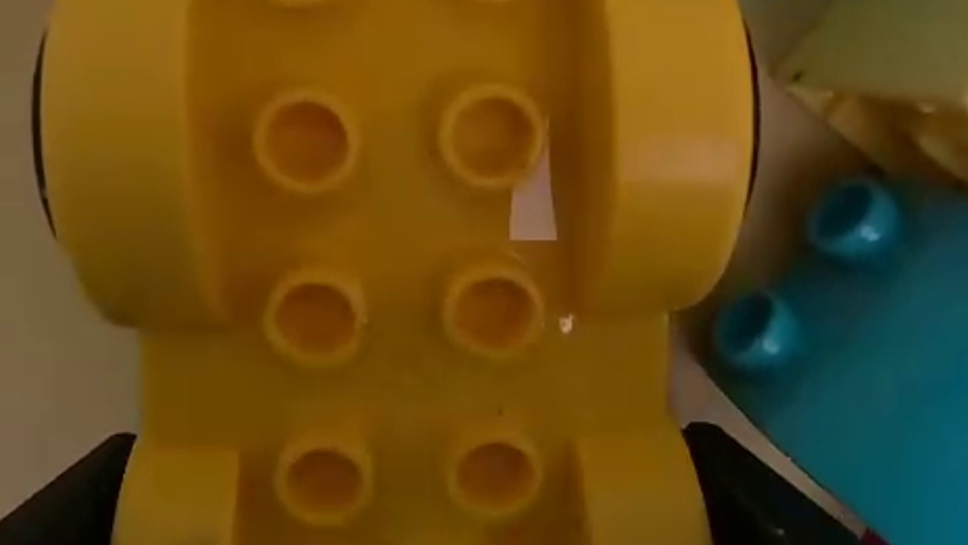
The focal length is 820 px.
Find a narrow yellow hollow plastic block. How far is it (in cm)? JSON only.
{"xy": [412, 464], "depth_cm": 7.3}
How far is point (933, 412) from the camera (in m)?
0.079
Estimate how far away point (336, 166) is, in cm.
6.7
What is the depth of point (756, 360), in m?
0.091
